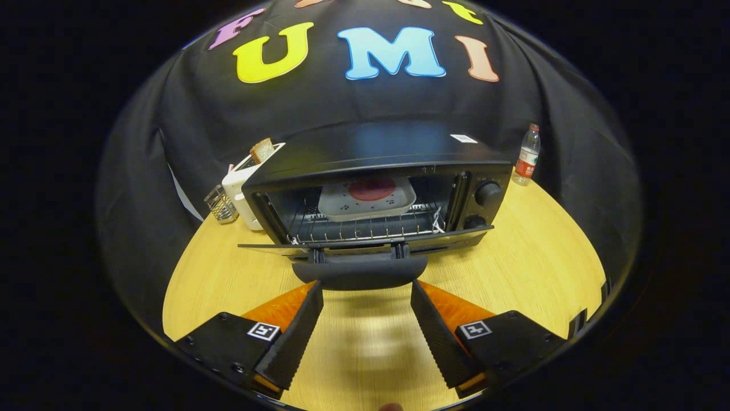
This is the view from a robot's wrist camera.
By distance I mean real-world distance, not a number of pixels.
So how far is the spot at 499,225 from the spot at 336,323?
Around 32.6 centimeters.
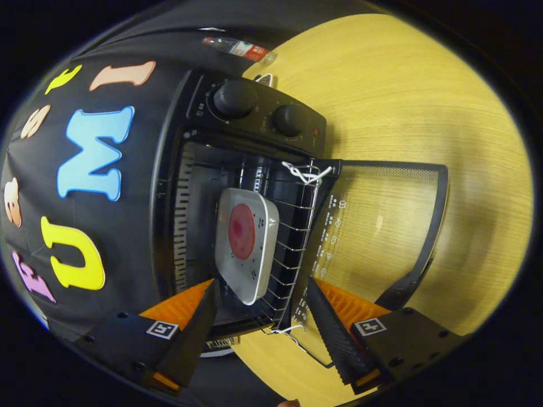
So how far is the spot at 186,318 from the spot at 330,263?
Around 15.1 centimeters.
